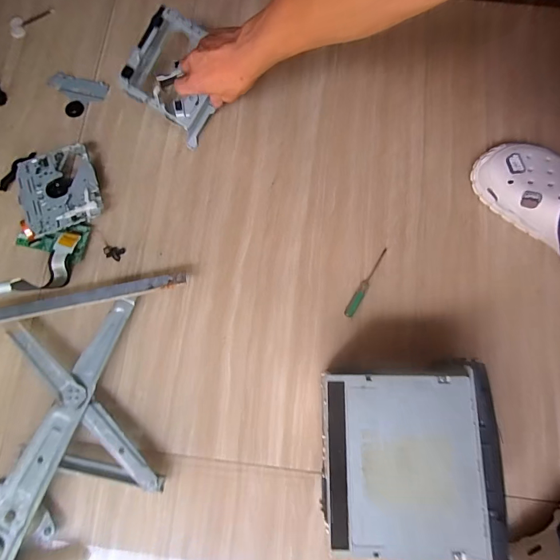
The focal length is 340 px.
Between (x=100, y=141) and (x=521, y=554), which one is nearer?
(x=521, y=554)

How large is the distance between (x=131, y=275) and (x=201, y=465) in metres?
0.291

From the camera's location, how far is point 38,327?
488 millimetres

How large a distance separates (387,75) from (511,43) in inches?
8.45

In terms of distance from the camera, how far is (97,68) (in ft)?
1.918

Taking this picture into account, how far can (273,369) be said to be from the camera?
0.489 meters

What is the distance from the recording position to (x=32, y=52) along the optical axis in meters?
0.595

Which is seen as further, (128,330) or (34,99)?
(34,99)

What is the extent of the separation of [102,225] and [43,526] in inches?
16.51

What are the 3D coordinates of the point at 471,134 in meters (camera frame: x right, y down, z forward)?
(0.321, -0.244, 0.571)

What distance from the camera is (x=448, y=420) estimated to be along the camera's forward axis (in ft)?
1.215

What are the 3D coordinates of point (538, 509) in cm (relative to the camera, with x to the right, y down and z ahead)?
(34.0, 30.3, 44.8)

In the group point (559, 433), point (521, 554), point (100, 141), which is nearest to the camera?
point (521, 554)

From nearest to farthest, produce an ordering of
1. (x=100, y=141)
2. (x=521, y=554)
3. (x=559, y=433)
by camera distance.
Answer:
(x=521, y=554), (x=559, y=433), (x=100, y=141)

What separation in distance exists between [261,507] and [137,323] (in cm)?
30.8

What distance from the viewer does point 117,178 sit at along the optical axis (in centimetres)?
54.6

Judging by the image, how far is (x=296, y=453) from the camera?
1.558 ft

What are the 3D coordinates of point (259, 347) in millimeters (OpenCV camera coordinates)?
(-29, 98, 493)

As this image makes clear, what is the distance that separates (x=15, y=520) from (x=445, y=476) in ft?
1.731

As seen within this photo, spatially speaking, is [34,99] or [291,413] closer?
[291,413]

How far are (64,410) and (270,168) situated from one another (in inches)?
18.08

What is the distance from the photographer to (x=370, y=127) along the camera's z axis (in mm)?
550

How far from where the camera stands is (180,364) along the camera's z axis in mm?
484
